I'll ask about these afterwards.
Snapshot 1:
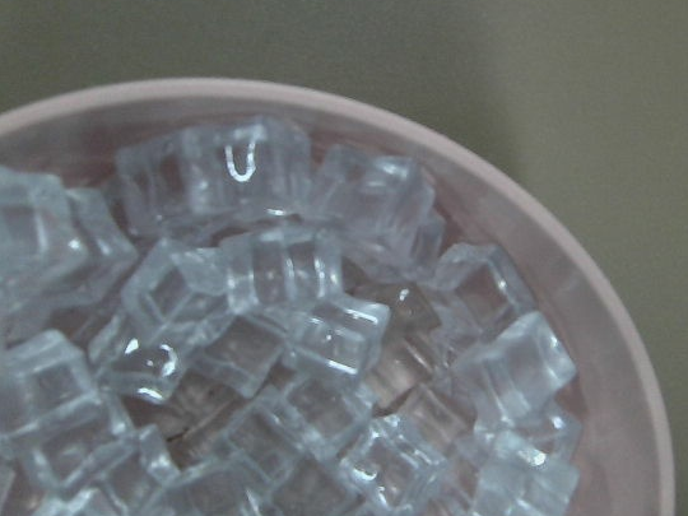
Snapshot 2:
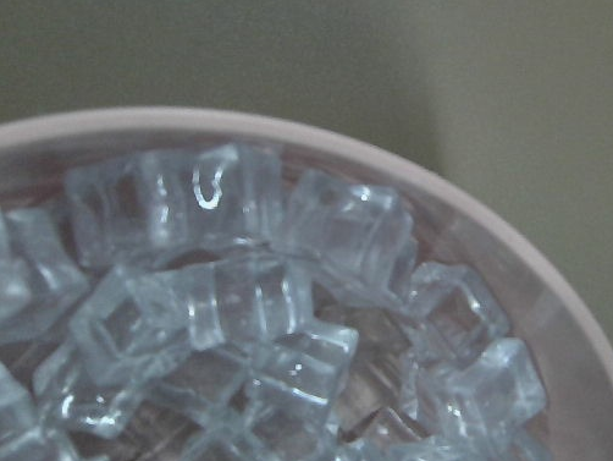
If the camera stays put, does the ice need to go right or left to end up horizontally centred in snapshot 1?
left
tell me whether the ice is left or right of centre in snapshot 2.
left
